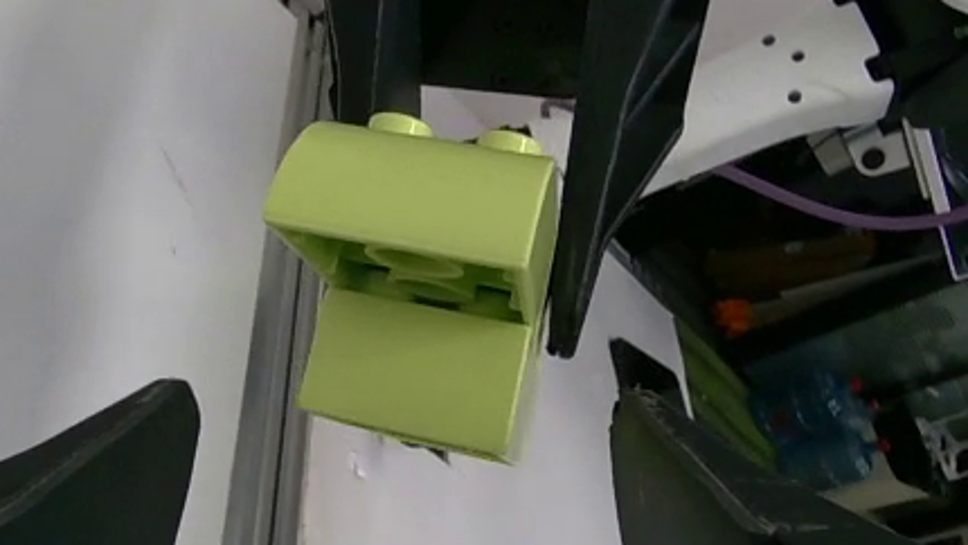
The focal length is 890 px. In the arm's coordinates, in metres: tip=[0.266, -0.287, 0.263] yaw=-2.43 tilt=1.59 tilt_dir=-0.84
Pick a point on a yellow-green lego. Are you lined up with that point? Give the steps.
Yellow-green lego: pixel (431, 233)
Spot straight below the gripper: (391, 406)
Error right in the image: about -0.034 m, after correcting for the viewing angle (in raw pixels, the point is right of the landing spot)
Error up in the image: about -0.012 m, after correcting for the viewing angle (in raw pixels, the point is above the landing spot)
Image right, in the arm's axes = (cos(yaw), sin(yaw)) = (cos(-2.43), sin(-2.43)) = (-0.757, -0.653)
Image up, in the arm's axes = (-sin(yaw), cos(yaw)) = (0.653, -0.757)
Move = error right * image right + error up * image up = -0.034 * (-0.757, -0.653) + (-0.012) * (0.653, -0.757) = (0.018, 0.031) m
Goal = tip + move = (0.266, -0.287) + (0.018, 0.031) = (0.284, -0.256) m
Length of the move = sqrt(0.018^2 + 0.031^2) = 0.036 m
Lined up (within 0.02 m)? 0.036 >= 0.02, so no
